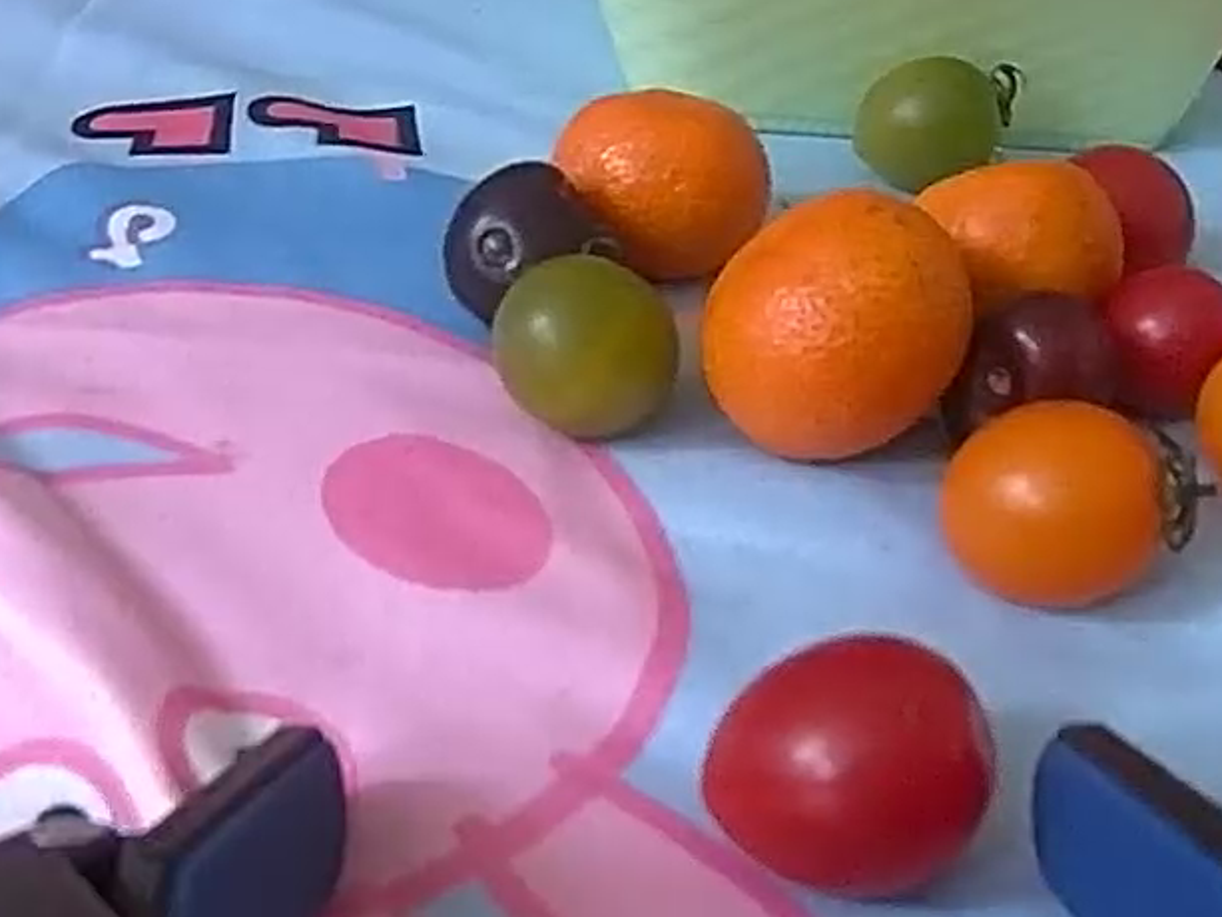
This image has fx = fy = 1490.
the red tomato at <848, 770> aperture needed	2.9cm
